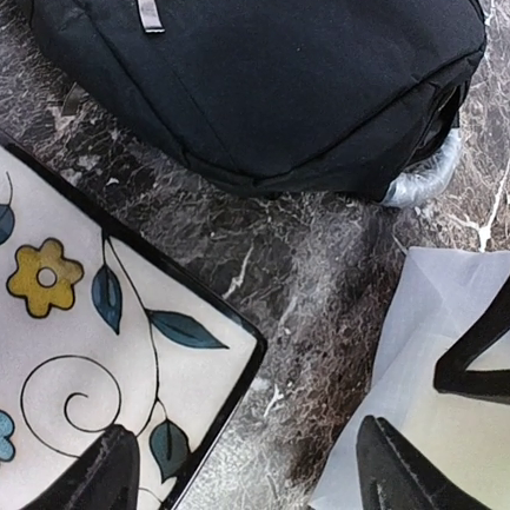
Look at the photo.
If the pouch at (462,416) were pushed sideways toward the image's middle, would it go right or left?
left
If you stood in front of the camera looking at it, would the pouch at (462,416) be on your left?
yes
